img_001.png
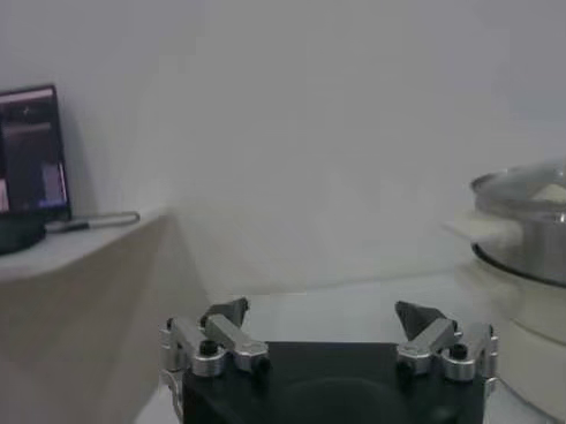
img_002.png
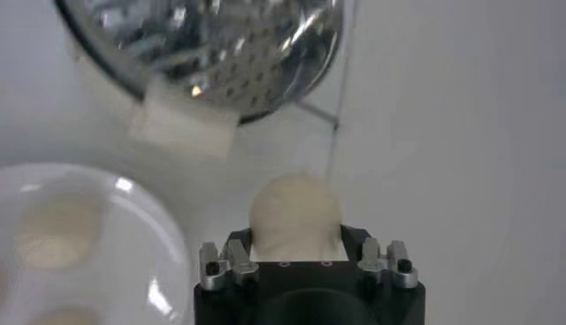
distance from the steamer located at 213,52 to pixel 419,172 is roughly 0.410 m
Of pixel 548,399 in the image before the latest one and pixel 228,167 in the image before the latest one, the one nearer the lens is pixel 548,399 in the image before the latest one.
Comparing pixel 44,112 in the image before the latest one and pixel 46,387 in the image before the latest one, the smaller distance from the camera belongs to pixel 44,112 in the image before the latest one.
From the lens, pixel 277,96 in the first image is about 0.710 m away.
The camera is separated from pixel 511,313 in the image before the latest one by 0.365 m.
